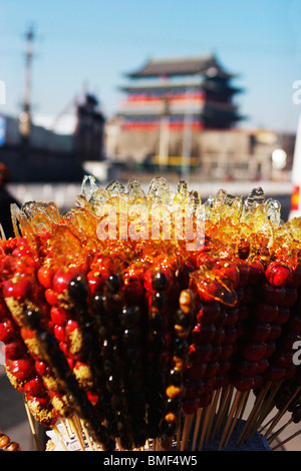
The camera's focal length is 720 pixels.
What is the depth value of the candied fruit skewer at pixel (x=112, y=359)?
0.72 m.
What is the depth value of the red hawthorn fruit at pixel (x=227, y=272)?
0.73 m.
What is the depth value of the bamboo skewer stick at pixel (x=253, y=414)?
0.85 m.
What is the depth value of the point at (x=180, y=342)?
0.71 m.
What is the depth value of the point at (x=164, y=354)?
0.72 m.
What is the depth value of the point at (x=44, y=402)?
0.78 m.
